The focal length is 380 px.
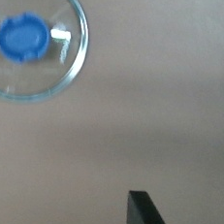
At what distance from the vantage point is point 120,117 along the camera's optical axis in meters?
0.536

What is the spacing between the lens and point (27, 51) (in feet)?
1.406

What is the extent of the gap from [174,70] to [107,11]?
0.125 meters

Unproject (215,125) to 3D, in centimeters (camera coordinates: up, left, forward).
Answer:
(-1.7, -14.3, 57.1)

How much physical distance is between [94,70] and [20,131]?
13.0 centimetres

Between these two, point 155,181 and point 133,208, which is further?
point 155,181

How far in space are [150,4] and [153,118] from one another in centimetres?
15.7

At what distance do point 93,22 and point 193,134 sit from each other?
8.38 inches

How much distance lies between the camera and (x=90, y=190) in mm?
549

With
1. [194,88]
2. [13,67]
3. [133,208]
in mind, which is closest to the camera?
[133,208]

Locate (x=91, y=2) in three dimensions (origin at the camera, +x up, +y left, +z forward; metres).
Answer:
(0.145, 0.027, 0.490)

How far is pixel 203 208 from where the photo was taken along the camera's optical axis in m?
0.595

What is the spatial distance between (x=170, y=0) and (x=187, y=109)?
0.153 meters

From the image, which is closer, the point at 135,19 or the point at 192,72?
the point at 135,19

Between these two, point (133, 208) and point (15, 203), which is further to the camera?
point (15, 203)

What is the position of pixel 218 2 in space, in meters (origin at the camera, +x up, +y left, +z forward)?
(0.150, -0.143, 0.531)

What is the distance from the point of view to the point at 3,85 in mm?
487

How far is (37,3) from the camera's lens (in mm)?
473

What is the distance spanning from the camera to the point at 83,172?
1.774 feet

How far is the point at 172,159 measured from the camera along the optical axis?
0.567 metres

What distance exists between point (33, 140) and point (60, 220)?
0.409 ft

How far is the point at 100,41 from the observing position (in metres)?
0.505

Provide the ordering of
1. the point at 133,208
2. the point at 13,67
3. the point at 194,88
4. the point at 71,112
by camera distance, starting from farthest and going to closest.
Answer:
the point at 194,88, the point at 71,112, the point at 13,67, the point at 133,208
